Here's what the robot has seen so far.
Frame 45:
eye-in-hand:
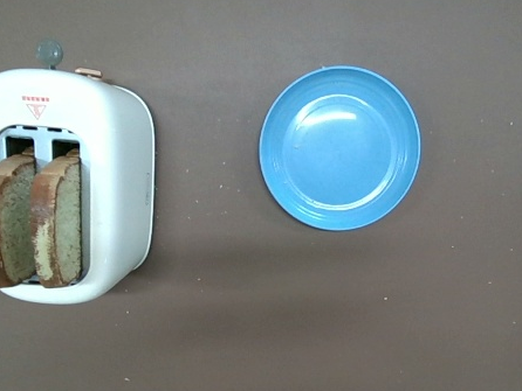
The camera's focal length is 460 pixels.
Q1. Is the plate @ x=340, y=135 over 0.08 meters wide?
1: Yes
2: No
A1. 1: Yes

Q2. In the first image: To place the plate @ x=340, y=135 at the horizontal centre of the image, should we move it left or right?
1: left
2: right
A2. 1: left

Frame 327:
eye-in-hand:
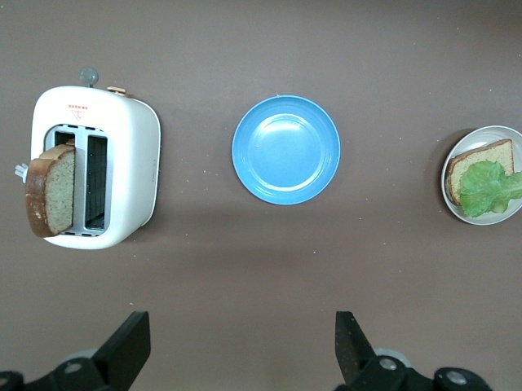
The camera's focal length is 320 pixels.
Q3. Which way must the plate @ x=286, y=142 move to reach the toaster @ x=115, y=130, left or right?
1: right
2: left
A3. 2: left

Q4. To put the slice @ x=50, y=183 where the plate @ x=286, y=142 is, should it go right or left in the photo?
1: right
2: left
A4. 1: right

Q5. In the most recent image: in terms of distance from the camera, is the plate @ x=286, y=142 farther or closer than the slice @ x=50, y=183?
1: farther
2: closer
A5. 1: farther

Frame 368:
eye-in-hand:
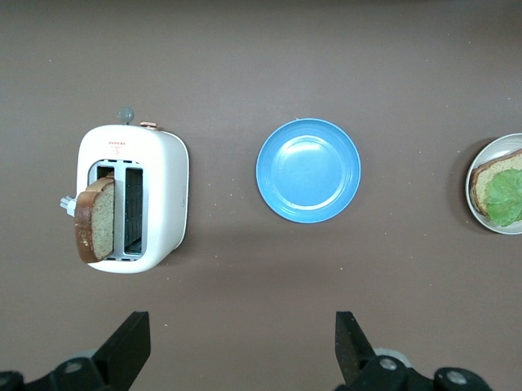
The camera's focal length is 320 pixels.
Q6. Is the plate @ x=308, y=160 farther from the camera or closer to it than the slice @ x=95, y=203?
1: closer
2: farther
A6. 2: farther

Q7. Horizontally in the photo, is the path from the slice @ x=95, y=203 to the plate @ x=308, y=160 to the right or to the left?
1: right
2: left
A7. 1: right

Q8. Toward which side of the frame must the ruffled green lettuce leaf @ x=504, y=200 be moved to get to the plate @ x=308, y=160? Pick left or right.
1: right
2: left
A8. 2: left

